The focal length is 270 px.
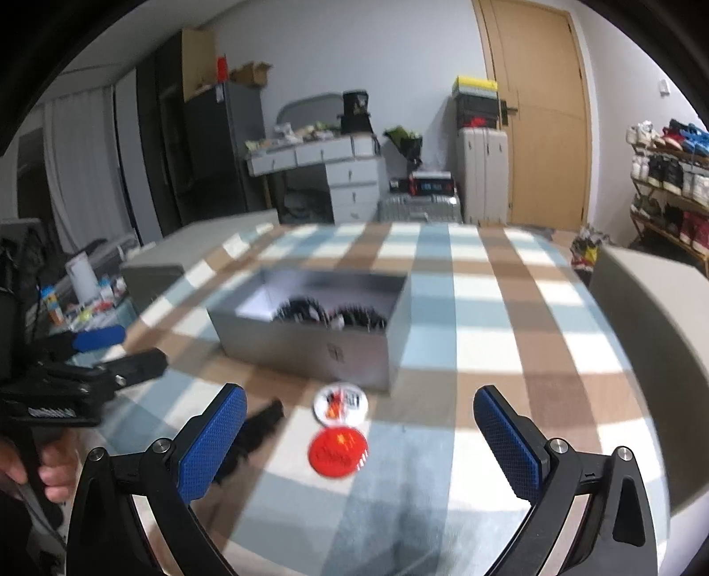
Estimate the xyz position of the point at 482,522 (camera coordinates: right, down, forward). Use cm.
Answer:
(7.3, 13.0, 11.5)

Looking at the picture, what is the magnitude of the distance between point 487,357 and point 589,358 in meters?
0.120

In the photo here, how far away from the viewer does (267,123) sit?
1.885 m

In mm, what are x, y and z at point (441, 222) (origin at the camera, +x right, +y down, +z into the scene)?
(442, -470, 1417)

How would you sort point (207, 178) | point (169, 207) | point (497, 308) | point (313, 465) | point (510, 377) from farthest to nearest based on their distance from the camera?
point (169, 207) > point (207, 178) > point (497, 308) > point (510, 377) > point (313, 465)

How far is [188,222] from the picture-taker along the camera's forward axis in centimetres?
215.8

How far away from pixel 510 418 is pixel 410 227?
0.566 m

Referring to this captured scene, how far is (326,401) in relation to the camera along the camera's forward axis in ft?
0.682

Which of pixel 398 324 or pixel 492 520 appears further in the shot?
pixel 398 324

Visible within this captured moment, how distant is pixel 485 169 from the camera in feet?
4.423

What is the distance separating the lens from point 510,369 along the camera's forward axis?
21.8 centimetres

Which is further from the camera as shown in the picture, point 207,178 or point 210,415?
point 207,178

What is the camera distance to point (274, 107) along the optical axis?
70.59 inches

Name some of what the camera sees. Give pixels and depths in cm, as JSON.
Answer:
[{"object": "red badge", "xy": [339, 452], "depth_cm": 16.8}, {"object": "white badge", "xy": [340, 401], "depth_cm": 20.8}, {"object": "open grey box", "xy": [310, 350], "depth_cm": 21.5}]

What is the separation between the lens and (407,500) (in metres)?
0.139

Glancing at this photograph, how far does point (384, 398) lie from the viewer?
21.3 centimetres

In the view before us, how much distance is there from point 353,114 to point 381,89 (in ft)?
1.635

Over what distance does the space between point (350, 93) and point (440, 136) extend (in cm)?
76.7
